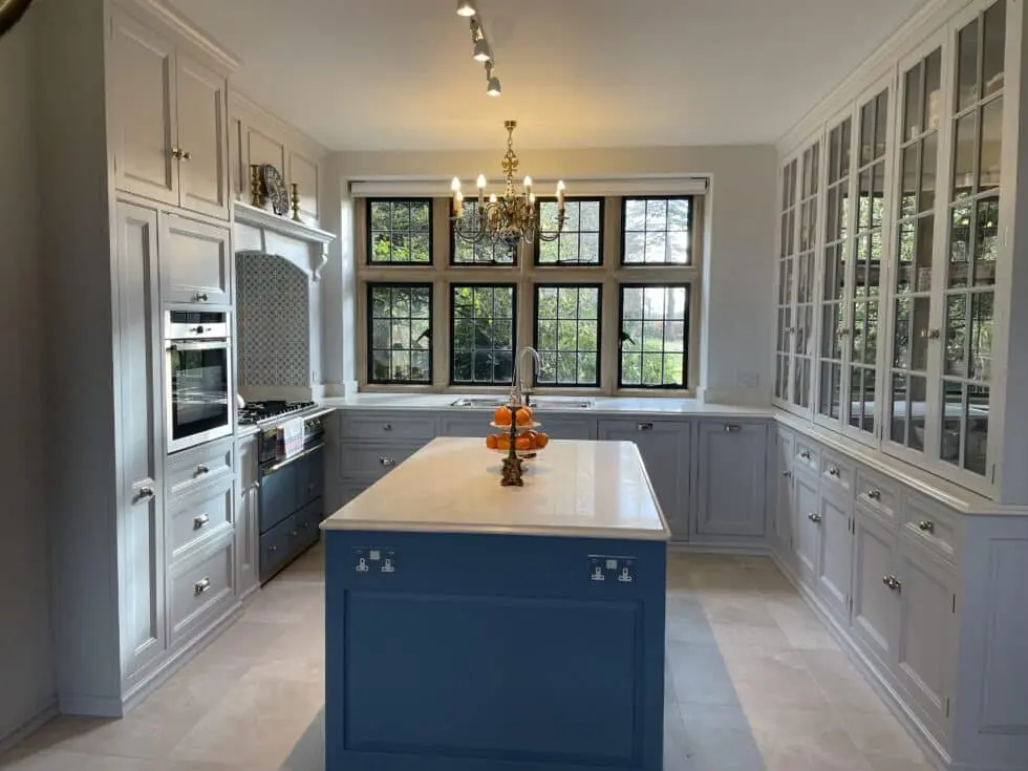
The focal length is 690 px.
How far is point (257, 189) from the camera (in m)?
3.890
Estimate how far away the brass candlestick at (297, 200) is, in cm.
440.6
